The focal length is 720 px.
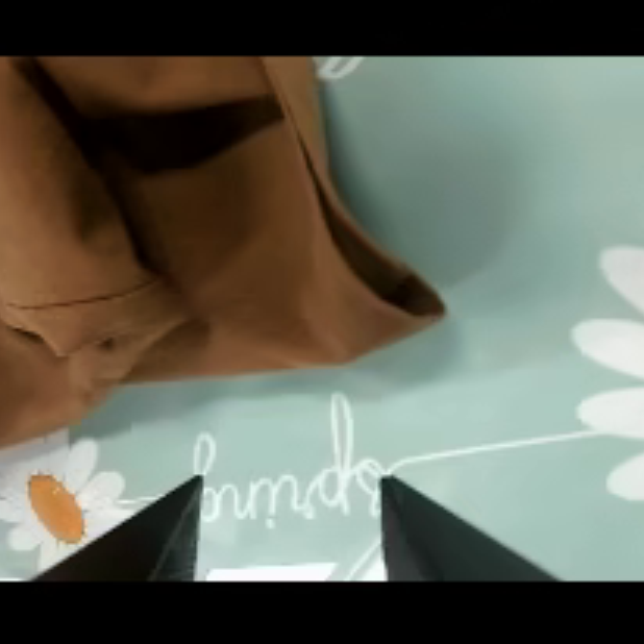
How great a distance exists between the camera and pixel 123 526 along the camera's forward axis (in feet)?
0.499

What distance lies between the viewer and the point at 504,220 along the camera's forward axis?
19.5cm

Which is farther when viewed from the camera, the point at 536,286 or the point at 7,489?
the point at 7,489

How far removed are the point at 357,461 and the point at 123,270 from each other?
4.00 inches

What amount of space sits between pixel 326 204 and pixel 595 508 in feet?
0.383

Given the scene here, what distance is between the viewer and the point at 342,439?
0.811 feet

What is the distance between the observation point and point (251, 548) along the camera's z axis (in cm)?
29.0

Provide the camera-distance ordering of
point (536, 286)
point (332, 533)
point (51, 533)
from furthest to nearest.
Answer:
point (51, 533) > point (332, 533) > point (536, 286)

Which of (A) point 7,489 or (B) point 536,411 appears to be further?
(A) point 7,489

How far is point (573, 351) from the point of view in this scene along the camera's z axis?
19.7 centimetres

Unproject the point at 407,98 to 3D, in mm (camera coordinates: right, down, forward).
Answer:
(23, -59, 196)

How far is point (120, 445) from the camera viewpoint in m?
0.309

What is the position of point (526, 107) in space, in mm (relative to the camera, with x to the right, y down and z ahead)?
(50, -53, 183)

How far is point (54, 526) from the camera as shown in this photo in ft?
1.178

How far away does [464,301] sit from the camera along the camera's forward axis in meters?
0.208

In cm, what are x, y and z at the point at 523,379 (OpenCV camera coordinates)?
(5.7, 1.7, 20.7)

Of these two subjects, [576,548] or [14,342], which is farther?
[14,342]

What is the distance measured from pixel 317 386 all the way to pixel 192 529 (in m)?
0.082

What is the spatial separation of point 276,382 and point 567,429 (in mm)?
98

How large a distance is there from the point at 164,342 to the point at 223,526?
87 mm

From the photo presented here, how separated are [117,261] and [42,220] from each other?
0.99 inches

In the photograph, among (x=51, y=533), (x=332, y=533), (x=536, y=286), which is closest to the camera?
(x=536, y=286)

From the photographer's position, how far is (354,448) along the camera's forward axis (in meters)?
0.246
